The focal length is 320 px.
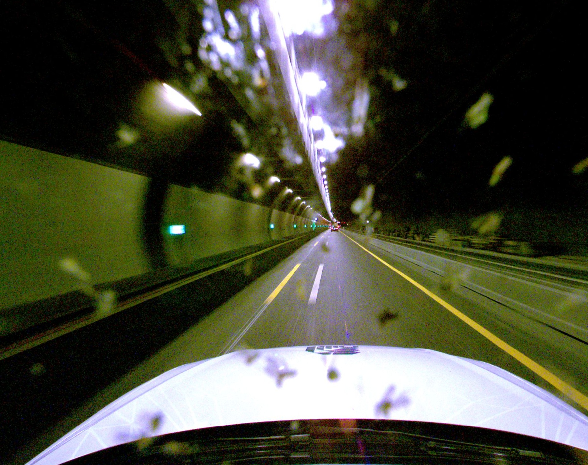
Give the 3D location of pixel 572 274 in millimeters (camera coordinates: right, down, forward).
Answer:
(8533, 1288, 8990)

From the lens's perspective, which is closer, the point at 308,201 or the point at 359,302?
the point at 359,302

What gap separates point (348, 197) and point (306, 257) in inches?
2351

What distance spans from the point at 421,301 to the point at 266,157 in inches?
593

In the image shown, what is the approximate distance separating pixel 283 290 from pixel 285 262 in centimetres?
590

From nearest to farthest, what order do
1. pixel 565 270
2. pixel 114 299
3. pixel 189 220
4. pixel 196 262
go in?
pixel 114 299
pixel 565 270
pixel 196 262
pixel 189 220

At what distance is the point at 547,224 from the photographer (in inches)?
583

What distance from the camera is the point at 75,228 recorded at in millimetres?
8261

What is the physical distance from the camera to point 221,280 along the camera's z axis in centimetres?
929

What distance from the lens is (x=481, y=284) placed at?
21.9 ft

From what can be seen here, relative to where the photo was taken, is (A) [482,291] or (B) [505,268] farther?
(B) [505,268]

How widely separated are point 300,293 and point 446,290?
11.1 feet

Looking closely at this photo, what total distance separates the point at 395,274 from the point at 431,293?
2920mm

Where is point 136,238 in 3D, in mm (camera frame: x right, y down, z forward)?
(-4800, 170, 10591)

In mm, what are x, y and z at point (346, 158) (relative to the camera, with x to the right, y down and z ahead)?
(5332, -7160, 31036)

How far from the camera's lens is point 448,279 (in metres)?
8.60

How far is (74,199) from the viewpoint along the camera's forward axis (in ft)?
27.0

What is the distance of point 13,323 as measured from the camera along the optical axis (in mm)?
5465

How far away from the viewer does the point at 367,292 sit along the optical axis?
23.5 ft

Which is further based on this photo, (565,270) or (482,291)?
(565,270)

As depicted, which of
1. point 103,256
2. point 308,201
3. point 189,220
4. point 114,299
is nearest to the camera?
point 114,299

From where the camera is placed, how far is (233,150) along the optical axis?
15231 mm

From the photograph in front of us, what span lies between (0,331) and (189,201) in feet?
30.7
